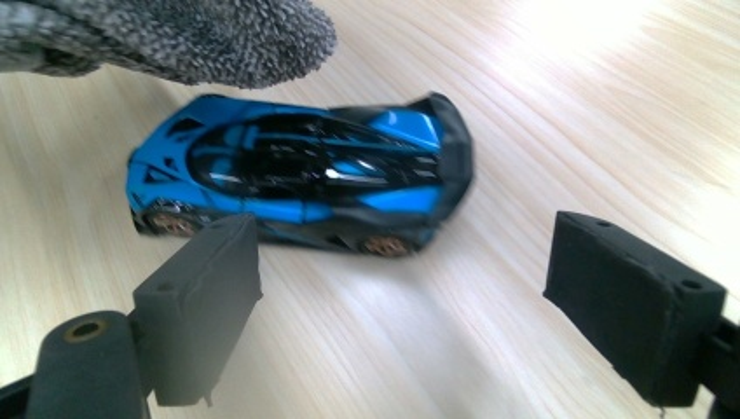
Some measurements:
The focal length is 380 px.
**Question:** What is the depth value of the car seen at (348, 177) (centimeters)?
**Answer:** Somewhere near 14.8 centimeters.

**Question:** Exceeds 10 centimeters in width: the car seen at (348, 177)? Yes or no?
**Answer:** No

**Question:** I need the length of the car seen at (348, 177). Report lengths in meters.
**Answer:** 0.142 meters or so.

